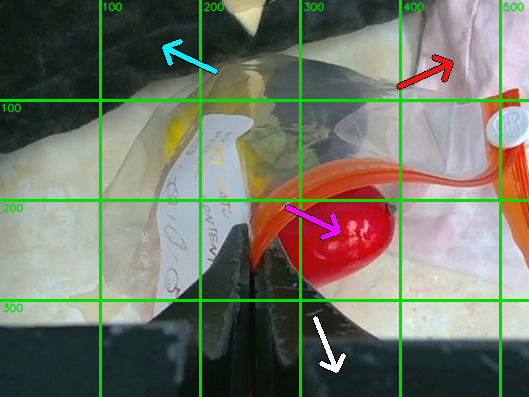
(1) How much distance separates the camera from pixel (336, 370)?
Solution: 3.3 cm
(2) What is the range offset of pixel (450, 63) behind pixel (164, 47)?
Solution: 5.2 cm
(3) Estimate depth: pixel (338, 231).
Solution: 27.6 cm
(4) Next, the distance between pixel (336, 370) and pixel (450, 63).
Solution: 35.9 cm
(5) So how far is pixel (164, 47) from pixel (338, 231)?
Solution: 15.1 cm
